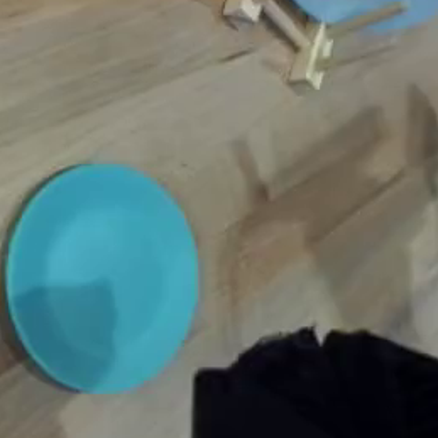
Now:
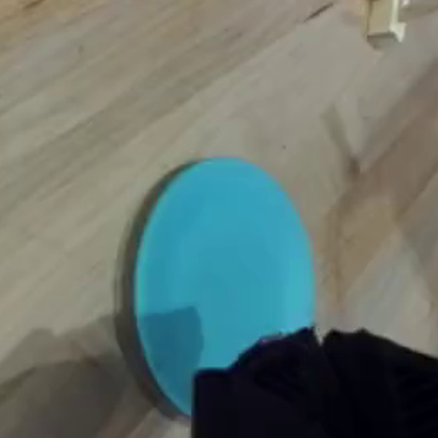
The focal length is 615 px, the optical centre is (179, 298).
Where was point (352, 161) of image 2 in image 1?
[260, 187]
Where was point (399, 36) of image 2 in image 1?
[316, 84]
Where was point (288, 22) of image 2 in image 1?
[200, 61]
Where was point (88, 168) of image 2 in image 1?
out of view
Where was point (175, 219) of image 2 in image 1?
[57, 207]
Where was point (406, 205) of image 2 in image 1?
[320, 234]
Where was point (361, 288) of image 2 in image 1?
[258, 300]
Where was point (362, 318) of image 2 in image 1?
[258, 328]
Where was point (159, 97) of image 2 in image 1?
[58, 108]
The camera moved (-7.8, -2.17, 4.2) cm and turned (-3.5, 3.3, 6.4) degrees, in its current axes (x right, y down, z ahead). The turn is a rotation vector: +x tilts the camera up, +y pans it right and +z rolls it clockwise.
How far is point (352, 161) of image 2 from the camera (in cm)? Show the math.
Match in image 1: (260, 187)
Lens distortion: small
Corrected for the turn = (260, 187) rotated by (3.5, -3.3, -6.4) degrees = (210, 142)
Shift in x = 210 - 352 = -142 px
Pixels from centre = 210 - 179 = 31 px
Depth = (focal length · move right - pixels from centre · move ahead) / shift = (615 · (-7.8) - 31 · 4.2) / (-142) = (-4797 - 130.2) / (-142) = -4927.2 / (-142) = 34.7 cm
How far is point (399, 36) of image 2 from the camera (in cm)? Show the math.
Match in image 1: (316, 84)
Lens distortion: small
Corrected for the turn = (316, 84) rotated by (3.5, -3.3, -6.4) degrees = (255, 31)
Shift in x = 255 - 399 = -144 px
Pixels from centre = 255 - 179 = 76 px
Depth = (focal length · move right - pixels from centre · move ahead) / shift = (615 · (-7.8) - 76 · 4.2) / (-144) = (-4797 - 319.2) / (-144) = -5116.2 / (-144) = 35.5 cm
